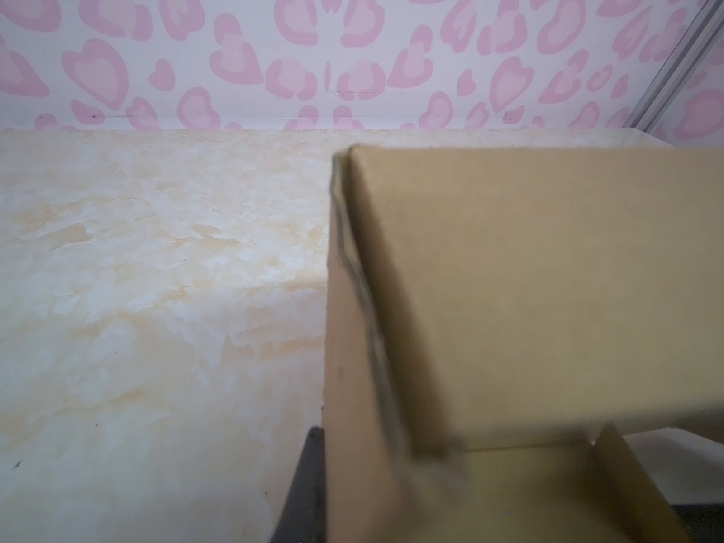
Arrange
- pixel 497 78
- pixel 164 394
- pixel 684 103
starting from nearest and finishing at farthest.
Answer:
pixel 164 394 < pixel 497 78 < pixel 684 103

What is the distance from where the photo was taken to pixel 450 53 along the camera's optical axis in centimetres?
47.4

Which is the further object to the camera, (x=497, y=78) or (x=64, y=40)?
(x=497, y=78)

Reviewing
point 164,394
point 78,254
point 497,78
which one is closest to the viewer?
point 164,394

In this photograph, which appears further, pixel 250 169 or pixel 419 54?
pixel 419 54

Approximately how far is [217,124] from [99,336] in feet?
1.191

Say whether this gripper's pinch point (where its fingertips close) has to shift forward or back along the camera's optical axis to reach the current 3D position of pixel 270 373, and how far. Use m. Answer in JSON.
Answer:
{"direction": "forward", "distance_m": 0.088}

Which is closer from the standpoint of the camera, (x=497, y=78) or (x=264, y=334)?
(x=264, y=334)

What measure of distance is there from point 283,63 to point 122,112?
235mm

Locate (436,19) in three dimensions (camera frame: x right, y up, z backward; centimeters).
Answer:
(10.1, 33.1, -44.1)

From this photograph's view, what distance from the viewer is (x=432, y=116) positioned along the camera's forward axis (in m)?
0.528

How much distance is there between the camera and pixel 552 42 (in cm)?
50.8

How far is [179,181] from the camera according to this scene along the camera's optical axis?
0.308 m

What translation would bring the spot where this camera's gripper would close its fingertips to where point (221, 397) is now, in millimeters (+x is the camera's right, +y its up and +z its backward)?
(-70, -17, -73)

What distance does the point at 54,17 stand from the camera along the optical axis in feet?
1.034

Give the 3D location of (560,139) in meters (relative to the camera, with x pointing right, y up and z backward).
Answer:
(0.316, 0.201, -0.534)

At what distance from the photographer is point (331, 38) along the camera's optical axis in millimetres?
416

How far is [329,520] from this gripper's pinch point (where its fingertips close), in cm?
2.7

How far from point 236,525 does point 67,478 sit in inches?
3.33

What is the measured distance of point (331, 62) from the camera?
433mm

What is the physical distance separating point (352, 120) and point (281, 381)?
0.428 meters

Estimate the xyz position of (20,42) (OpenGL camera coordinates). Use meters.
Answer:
(-0.410, 0.258, -0.318)

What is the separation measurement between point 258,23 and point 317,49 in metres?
0.081

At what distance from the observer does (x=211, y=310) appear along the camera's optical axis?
20.5 centimetres

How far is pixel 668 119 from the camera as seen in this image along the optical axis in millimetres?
615

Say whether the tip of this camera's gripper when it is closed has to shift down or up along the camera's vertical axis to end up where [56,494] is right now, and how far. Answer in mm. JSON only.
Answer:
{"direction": "down", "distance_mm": 45}

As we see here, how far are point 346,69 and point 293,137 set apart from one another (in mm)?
128
